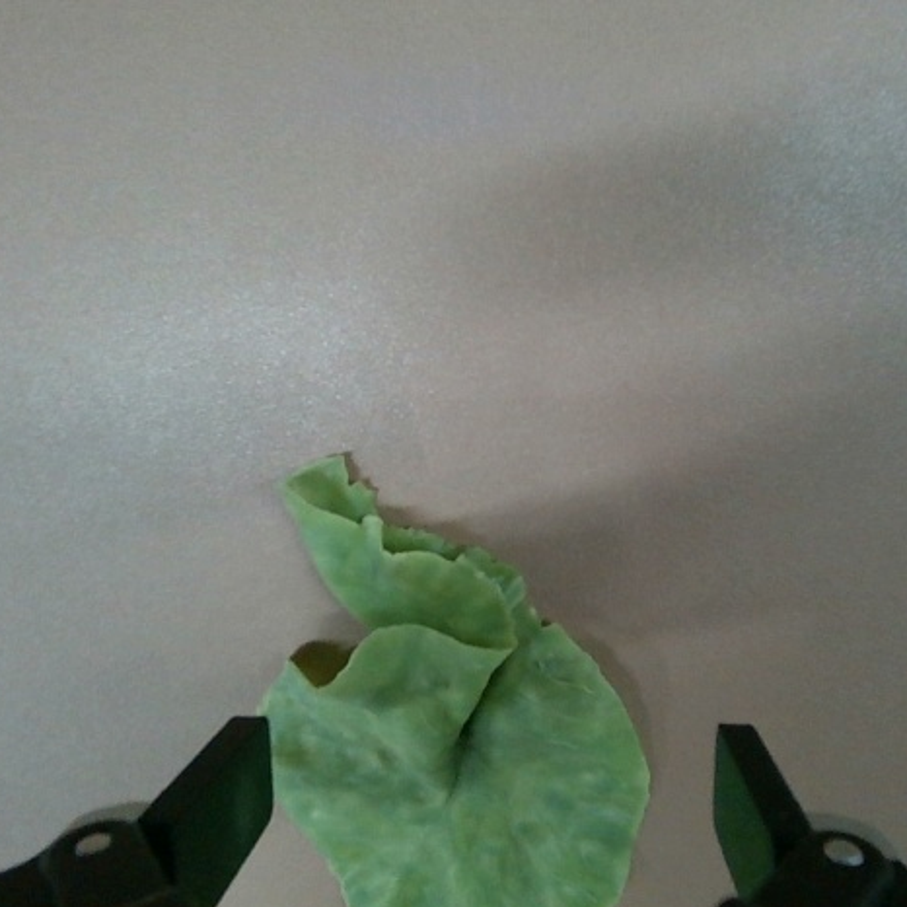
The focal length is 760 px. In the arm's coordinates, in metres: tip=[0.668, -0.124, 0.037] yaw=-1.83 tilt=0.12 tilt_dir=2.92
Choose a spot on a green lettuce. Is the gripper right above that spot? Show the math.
Green lettuce: pixel (460, 763)
Spot straight below the gripper: (501, 686)
Gap right in the picture ≈ -0.012 m
Gap up in the picture ≈ -0.023 m
Picture right, in the arm's axes = (cos(yaw), sin(yaw)) = (cos(-1.83), sin(-1.83)) = (-0.256, -0.967)
Picture up, in the arm's axes = (-sin(yaw), cos(yaw)) = (0.967, -0.256)
Move = gap right * picture right + gap up * picture up = -0.012 * (-0.256, -0.967) + (-0.023) * (0.967, -0.256) = (-0.019, 0.017) m
Goal = tip + move = (0.668, -0.124) + (-0.019, 0.017) = (0.649, -0.107) m
Distance to move = sqrt((-0.019)^2 + 0.017^2) = 0.025 m
Lined up (within 0.02 m)? 0.025 >= 0.02, so no
